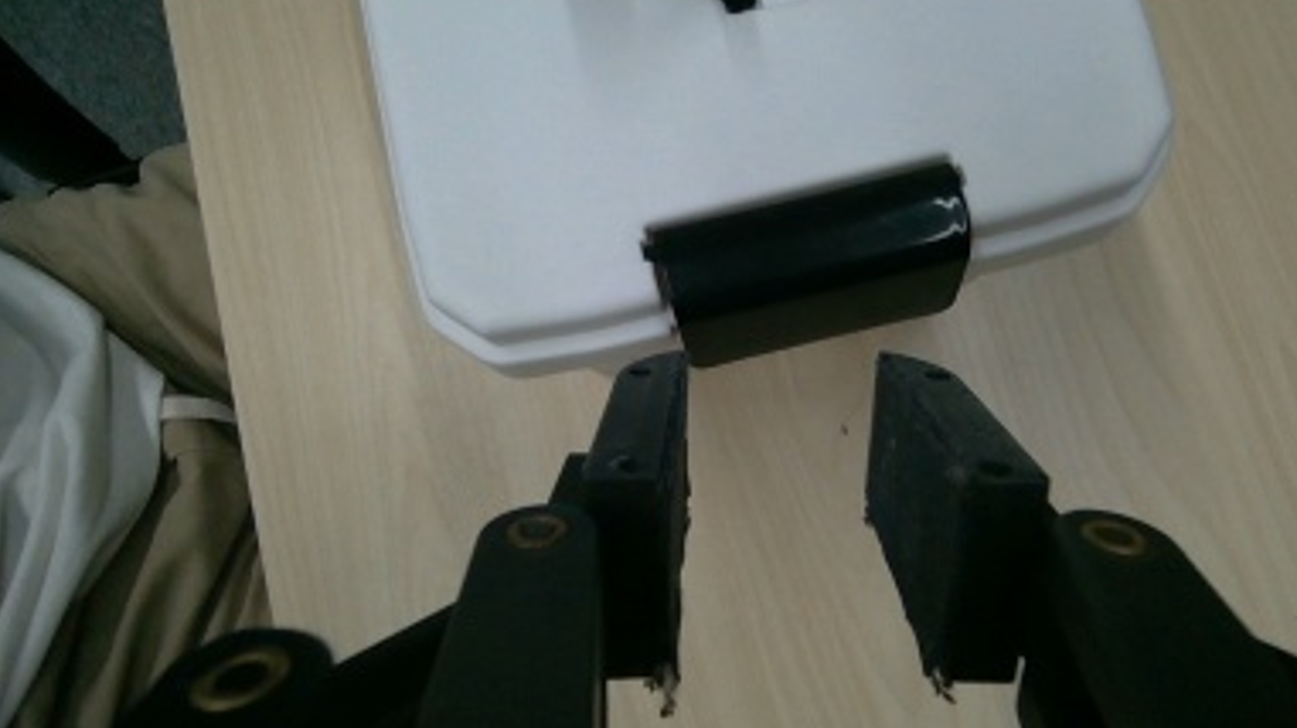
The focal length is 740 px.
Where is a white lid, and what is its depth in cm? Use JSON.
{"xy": [604, 110], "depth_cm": 16.8}
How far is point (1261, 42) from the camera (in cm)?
31.9
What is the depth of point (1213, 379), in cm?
30.1
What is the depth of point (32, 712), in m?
0.345
